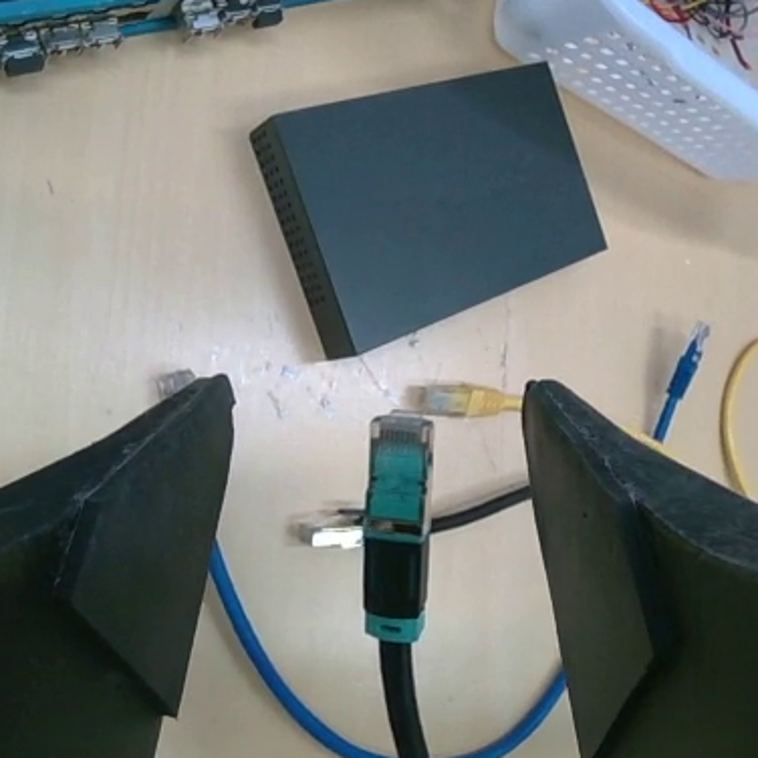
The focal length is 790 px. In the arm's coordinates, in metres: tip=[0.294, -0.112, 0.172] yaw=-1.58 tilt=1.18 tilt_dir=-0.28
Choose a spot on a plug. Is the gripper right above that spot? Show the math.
Plug: pixel (398, 488)
Spot straight below the gripper: (143, 431)
Error right in the picture ≈ 0.005 m
Error up in the picture ≈ -0.018 m
Picture right, in the arm's axes = (cos(yaw), sin(yaw)) = (cos(-1.58), sin(-1.58)) = (-0.009, -1.000)
Picture up, in the arm's axes = (-sin(yaw), cos(yaw)) = (1.000, -0.009)
Move = error right × picture right + error up × picture up = 0.005 × (-0.009, -1.000) + (-0.018) × (1.000, -0.009) = (-0.018, -0.005) m
New position = tip + move = (0.294, -0.112) + (-0.018, -0.005) = (0.276, -0.117) m
Distance to move = √((-0.018)² + (-0.005)²) = 0.019 m
Lined up (within 0.02 m)? 0.019 < 0.02, so yes
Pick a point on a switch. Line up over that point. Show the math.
Switch: pixel (444, 198)
Spot straight below the gripper: (143, 431)
Error right in the picture ≈ 0.114 m
Error up in the picture ≈ 0.102 m
Picture right, in the arm's axes = (cos(yaw), sin(yaw)) = (cos(-1.58), sin(-1.58)) = (-0.009, -1.000)
Picture up, in the arm's axes = (-sin(yaw), cos(yaw)) = (1.000, -0.009)
Move = error right × picture right + error up × picture up = 0.114 × (-0.009, -1.000) + 0.102 × (1.000, -0.009) = (0.101, -0.115) m
New position = tip + move = (0.294, -0.112) + (0.101, -0.115) = (0.395, -0.227) m
Distance to move = √(0.101² + (-0.115)²) = 0.153 m
Lined up before the move (within 0.02 m)? 0.153 ≥ 0.02, so no
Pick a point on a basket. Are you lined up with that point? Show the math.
Basket: pixel (666, 95)
Spot straight below the gripper: (143, 431)
Error right in the picture ≈ 0.219 m
Error up in the picture ≈ 0.163 m
Picture right, in the arm's axes = (cos(yaw), sin(yaw)) = (cos(-1.58), sin(-1.58)) = (-0.009, -1.000)
Picture up, in the arm's axes = (-sin(yaw), cos(yaw)) = (1.000, -0.009)
Move = error right × picture right + error up × picture up = 0.219 × (-0.009, -1.000) + 0.163 × (1.000, -0.009) = (0.161, -0.220) m
New position = tip + move = (0.294, -0.112) + (0.161, -0.220) = (0.455, -0.332) m
Distance to move = √(0.161² + (-0.220)²) = 0.273 m
Lined up (within 0.02 m)? 0.273 ≥ 0.02, so no
